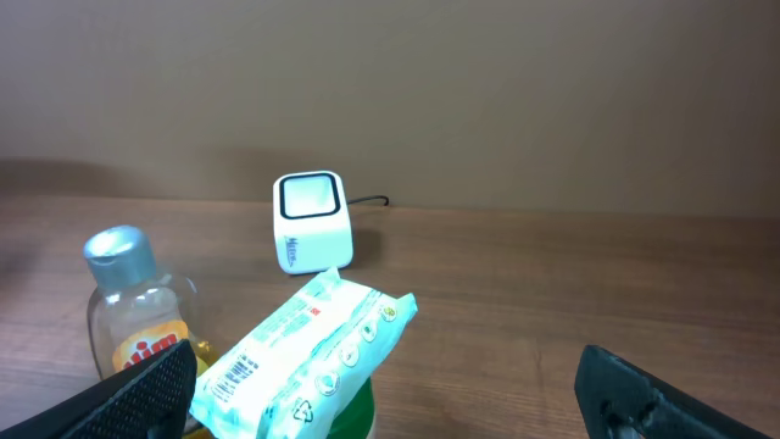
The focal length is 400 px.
TCP correction for the pale green plastic packet at (x=283, y=383) (inches) = 1.9 to the left / 3.0 down
jaw tips to the pale green plastic packet at (x=283, y=383) forward along the approach axis (inches) = 2.5
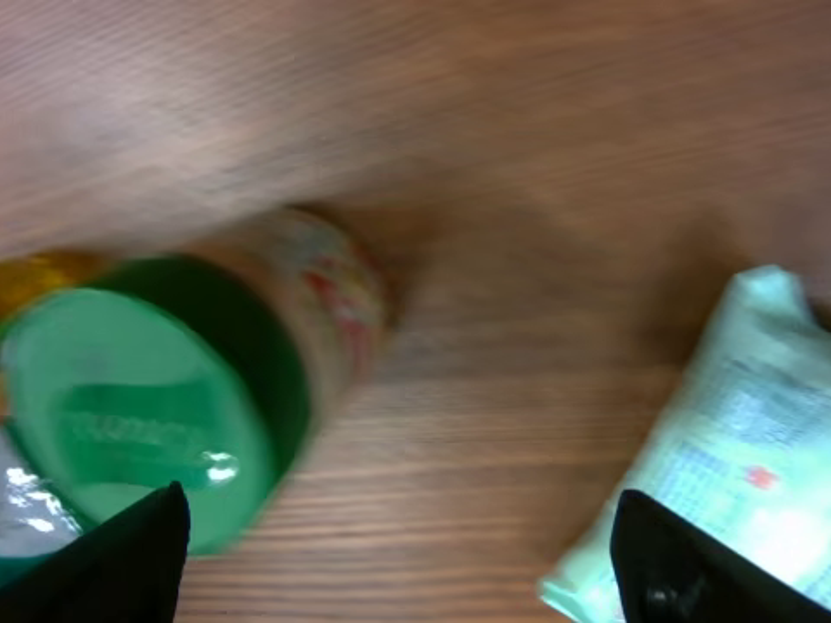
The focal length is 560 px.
jaw tips to the pale green plastic packet at (x=792, y=459) forward along the approach axis (inches) = 1.5
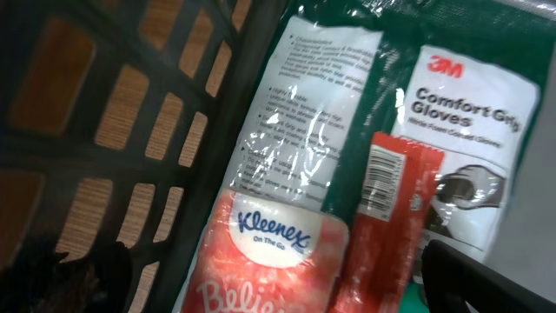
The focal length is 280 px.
jaw tips to the small red pack at (x=404, y=163) forward along the approach axis (inches) = 1.6
